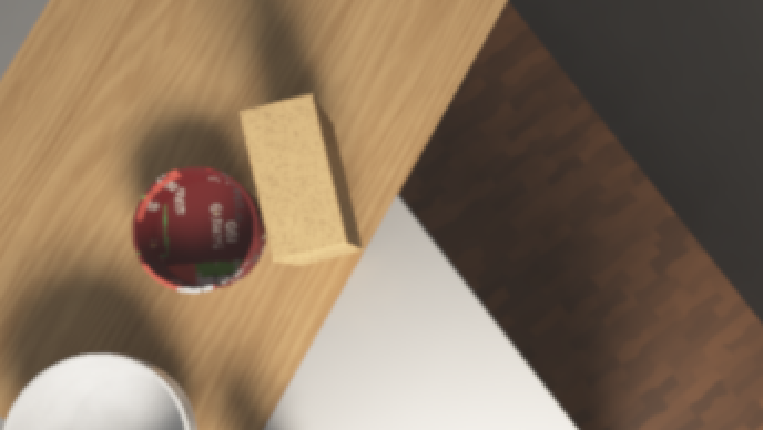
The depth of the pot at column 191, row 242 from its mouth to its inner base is 2.2 inches.
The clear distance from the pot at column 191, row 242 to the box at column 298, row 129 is 0.7 inches.
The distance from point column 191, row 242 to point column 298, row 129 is 8.0 inches.
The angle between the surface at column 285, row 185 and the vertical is 90°.
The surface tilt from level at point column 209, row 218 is 0°.
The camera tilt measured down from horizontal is 85°.
